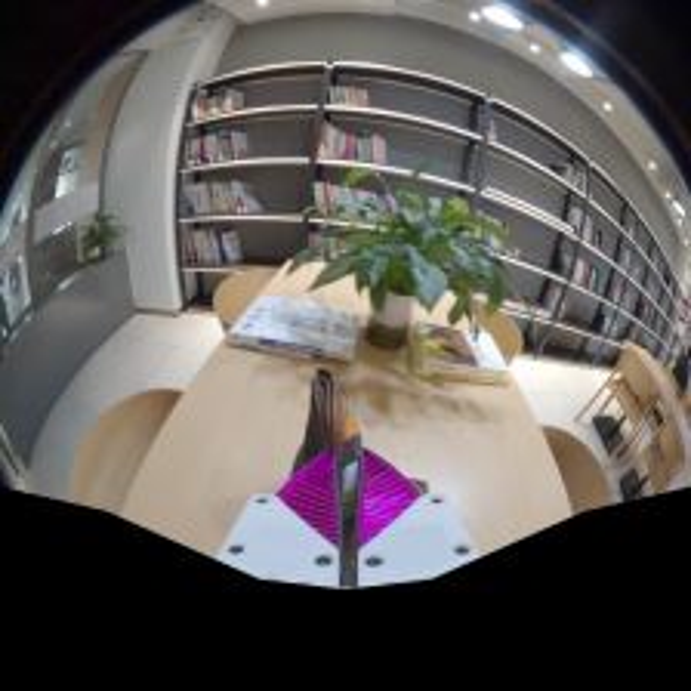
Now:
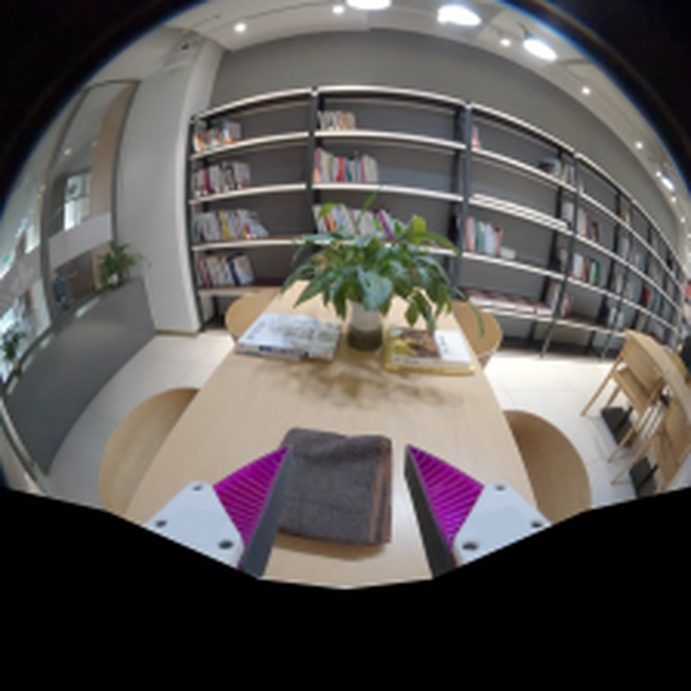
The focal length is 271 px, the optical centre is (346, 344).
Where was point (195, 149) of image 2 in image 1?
[193, 117]
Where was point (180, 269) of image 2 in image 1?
[165, 243]
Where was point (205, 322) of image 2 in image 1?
[187, 300]
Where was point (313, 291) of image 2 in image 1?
[334, 274]
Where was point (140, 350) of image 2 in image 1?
[119, 328]
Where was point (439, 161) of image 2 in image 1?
[451, 150]
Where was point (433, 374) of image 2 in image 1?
[468, 383]
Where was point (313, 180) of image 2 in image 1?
[317, 155]
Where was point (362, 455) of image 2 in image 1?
hidden
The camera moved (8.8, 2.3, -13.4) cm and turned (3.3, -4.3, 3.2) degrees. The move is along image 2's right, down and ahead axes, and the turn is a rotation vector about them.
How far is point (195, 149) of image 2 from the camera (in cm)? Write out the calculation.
In image 1: (193, 117)
Lens distortion: too large to triangulate
Depth ~ 148.6 cm
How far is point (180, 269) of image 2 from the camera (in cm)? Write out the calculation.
In image 1: (165, 243)
Lens distortion: too large to triangulate
Depth ~ 191.9 cm
